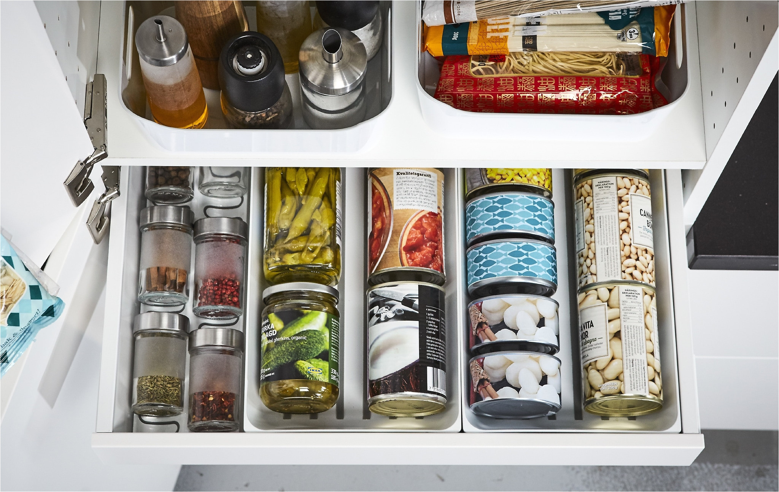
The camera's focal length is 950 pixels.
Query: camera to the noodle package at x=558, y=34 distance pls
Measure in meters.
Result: 0.813 meters
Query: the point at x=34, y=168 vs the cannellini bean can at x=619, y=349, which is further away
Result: The cannellini bean can at x=619, y=349
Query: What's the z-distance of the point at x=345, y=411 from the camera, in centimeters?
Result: 92.5 centimeters
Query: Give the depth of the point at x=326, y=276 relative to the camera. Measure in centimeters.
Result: 91.5 centimeters
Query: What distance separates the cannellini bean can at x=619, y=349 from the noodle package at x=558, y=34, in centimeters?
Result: 29.1 centimeters
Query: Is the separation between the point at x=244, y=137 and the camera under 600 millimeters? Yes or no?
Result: No
